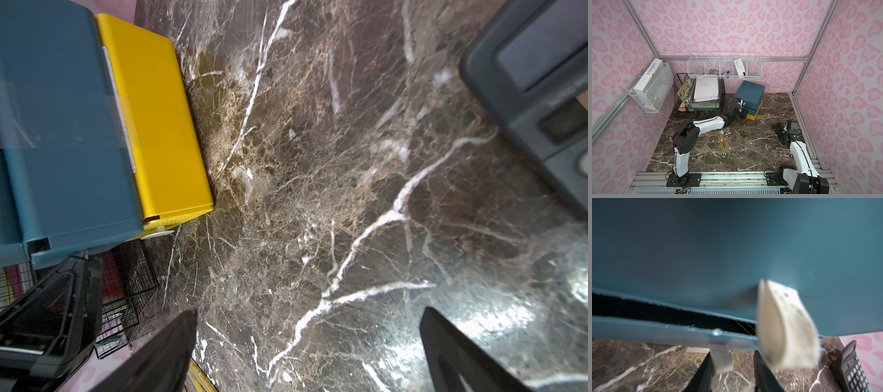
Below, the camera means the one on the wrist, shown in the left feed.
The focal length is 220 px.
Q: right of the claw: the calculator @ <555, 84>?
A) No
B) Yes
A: B
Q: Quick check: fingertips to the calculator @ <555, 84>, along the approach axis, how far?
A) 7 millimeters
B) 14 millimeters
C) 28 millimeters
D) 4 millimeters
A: C
